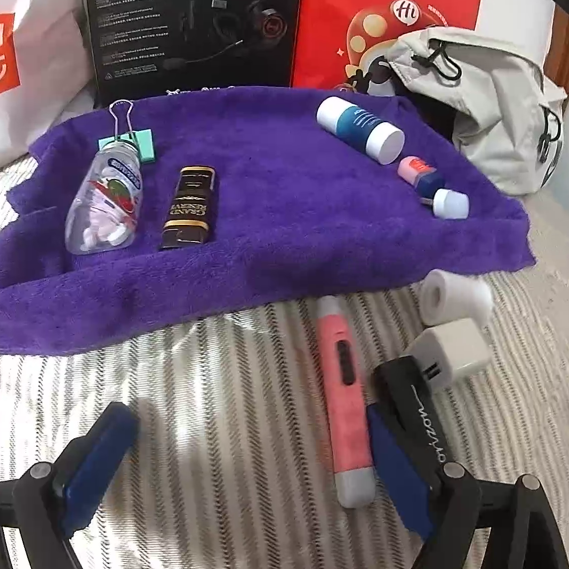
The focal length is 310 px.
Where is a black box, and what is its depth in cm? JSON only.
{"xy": [189, 209], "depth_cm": 15.6}
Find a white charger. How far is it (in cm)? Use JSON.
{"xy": [448, 355], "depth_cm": 10.4}
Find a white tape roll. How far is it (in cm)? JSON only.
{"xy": [453, 300], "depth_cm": 11.8}
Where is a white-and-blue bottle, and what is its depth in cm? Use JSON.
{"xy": [360, 129], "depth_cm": 20.0}
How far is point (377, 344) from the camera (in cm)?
13.4
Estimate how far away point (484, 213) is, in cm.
17.7
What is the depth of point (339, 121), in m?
0.21
